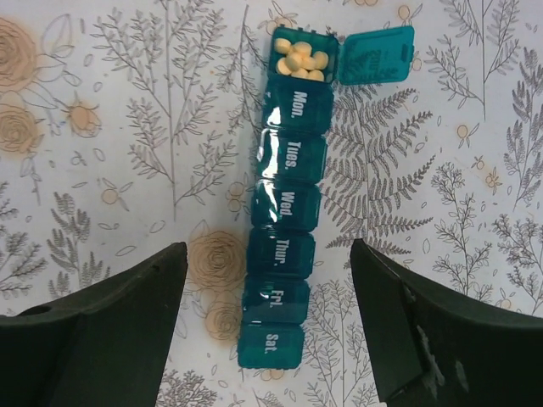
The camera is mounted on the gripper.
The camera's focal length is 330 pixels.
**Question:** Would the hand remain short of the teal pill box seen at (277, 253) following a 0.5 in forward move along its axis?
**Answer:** yes

